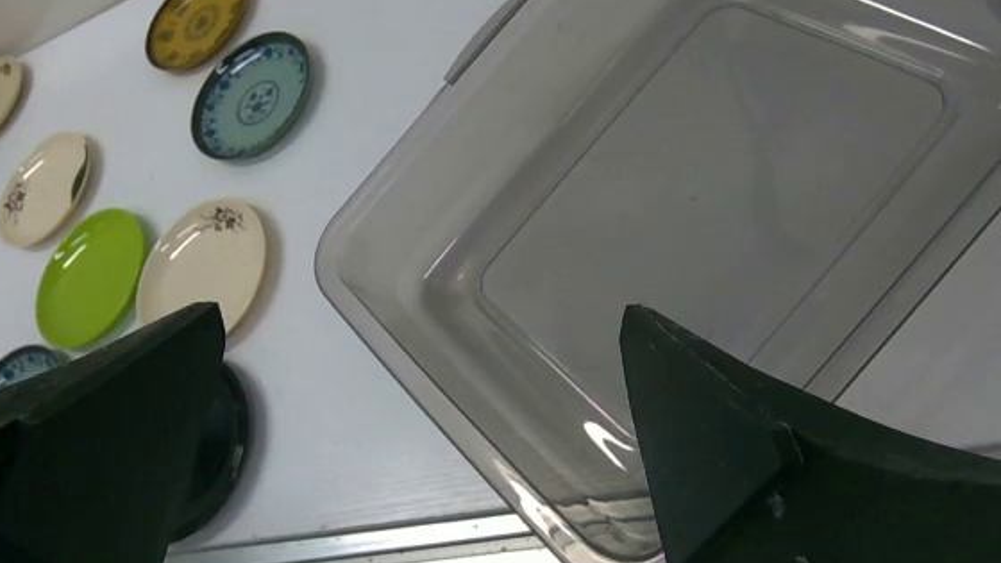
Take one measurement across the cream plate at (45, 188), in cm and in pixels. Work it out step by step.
Real size ≈ 15.4 cm
Edge pixels: (1, 234), (91, 144)
Apparent size = √((91 - 1)² + (234 - 144)²) = 127 px
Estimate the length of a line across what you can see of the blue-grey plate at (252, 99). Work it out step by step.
Real size ≈ 14.7 cm
Edge pixels: (210, 155), (296, 40)
Apparent size = √((296 - 210)² + (155 - 40)²) = 144 px
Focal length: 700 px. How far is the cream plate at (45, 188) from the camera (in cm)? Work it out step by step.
Depth = focal length × real size / apparent size = 700 × 15.4 / 127 = 84.9 cm
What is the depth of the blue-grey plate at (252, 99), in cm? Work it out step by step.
Depth = focal length × real size / apparent size = 700 × 14.7 / 144 = 71.5 cm
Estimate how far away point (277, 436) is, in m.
0.548
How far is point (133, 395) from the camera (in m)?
0.109
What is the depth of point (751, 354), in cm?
42.0
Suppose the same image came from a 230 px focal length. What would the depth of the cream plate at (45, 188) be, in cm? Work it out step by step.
Depth = focal length × real size / apparent size = 230 × 15.4 / 127 = 27.9 cm
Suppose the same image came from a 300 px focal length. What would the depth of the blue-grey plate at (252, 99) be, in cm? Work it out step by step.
Depth = focal length × real size / apparent size = 300 × 14.7 / 144 = 30.6 cm
